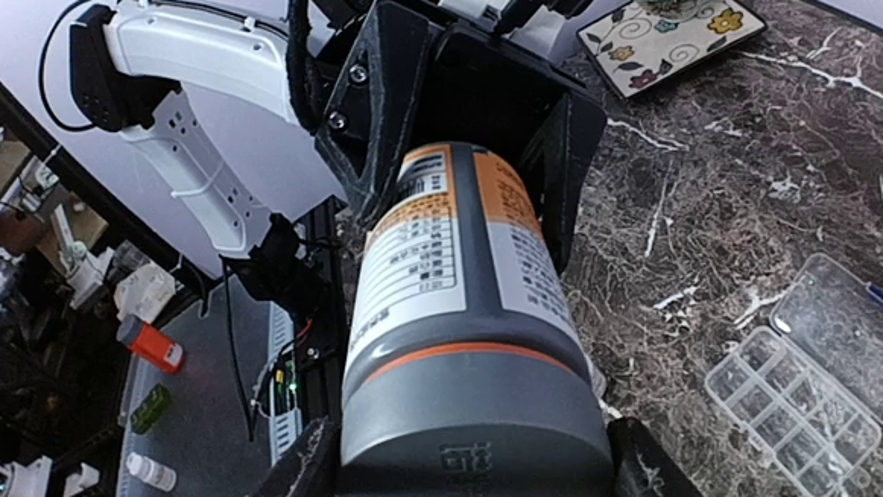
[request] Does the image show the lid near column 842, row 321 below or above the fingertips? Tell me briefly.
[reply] In the image, the lid near column 842, row 321 is above the fingertips.
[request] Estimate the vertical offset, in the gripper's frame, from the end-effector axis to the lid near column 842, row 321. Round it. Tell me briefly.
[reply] Shift 14 cm down.
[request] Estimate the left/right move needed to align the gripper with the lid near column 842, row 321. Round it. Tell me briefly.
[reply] 27 cm right, approximately.
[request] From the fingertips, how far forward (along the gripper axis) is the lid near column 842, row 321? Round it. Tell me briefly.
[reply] I'd say 17 cm.
